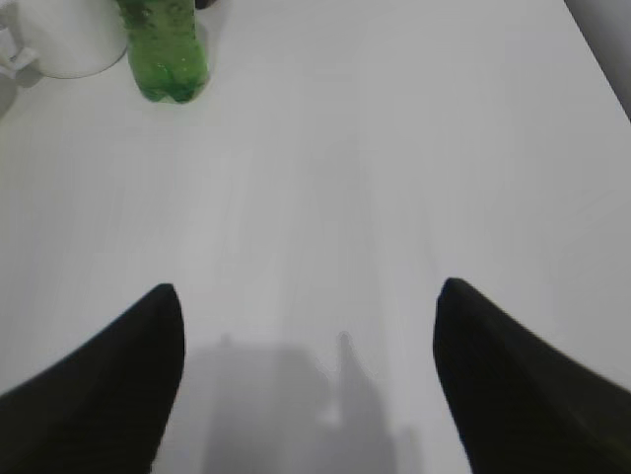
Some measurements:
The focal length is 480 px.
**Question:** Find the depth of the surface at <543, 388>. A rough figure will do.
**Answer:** ~74 millimeters

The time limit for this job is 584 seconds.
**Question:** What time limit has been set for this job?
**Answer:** 584 seconds

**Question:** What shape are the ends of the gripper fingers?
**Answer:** They taper to blunt, rounded tips.

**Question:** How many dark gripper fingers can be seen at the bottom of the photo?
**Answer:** There are two dark gripper fingers.

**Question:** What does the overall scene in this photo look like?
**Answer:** A mostly bare, pale tabletop fills the view, with a green bottle-like object and a white object near the top left. Two dark gripper fingers reach in from the bottom corners, and a soft shadow or reflection lies between them.

